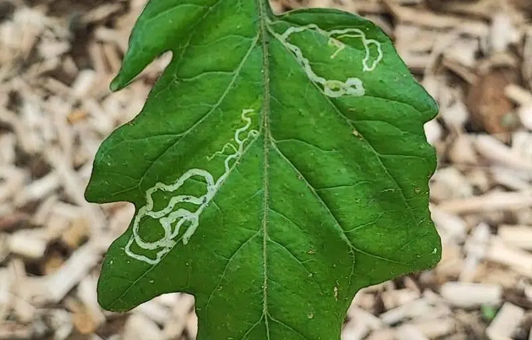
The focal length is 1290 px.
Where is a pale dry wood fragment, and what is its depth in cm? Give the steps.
Pixel: (64, 275)
Edge pixels: (32, 299), (98, 251)
Size in the image = sqrt((98 - 32)**2 + (299 - 251)**2) = 82 px
Real size ~ 2.2 cm
Depth = focal length * real size / size in the image = 1290 * 2.2 / 82 = 34.6 cm
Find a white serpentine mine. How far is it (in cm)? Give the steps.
Pixel: (183, 214)
Edge pixels: (134, 258), (253, 110)
Size in the image = sqrt((253 - 134)**2 + (258 - 110)**2) = 190 px
Real size ~ 3.6 cm
Depth = focal length * real size / size in the image = 1290 * 3.6 / 190 = 24.4 cm
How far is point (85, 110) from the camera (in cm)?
38.7
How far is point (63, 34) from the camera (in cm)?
40.1
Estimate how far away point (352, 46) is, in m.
0.245
